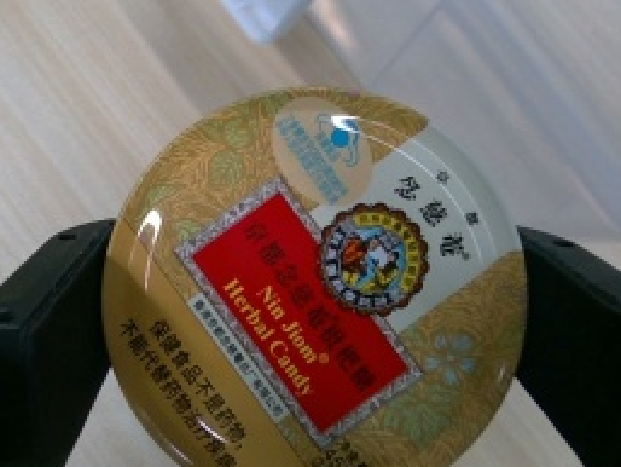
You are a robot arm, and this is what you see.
Next: the round gold candy tin at pixel (317,296) or the spot at (518,156), which is closer to the camera?
A: the spot at (518,156)
B: the round gold candy tin at pixel (317,296)
B: the round gold candy tin at pixel (317,296)
which one is more distant the spot at (134,85) or the spot at (361,431)
A: the spot at (361,431)
B: the spot at (134,85)
B: the spot at (134,85)
the depth at the spot at (119,32)?
A: 31 cm
B: 14 cm
C: 21 cm
D: 9 cm
C: 21 cm
How far does the spot at (250,393) lie from the point of view of this shot?
A: 11 cm
B: 7 cm
B: 7 cm
At what distance from the camera does the spot at (177,393) appear?
A: 11 cm
B: 7 cm
B: 7 cm
The spot at (151,233) — depth?
A: 4 cm
B: 7 cm
B: 7 cm
Using depth, how far is the spot at (361,431) from the spot at (134,85)?
A: 31 cm
B: 18 cm
B: 18 cm
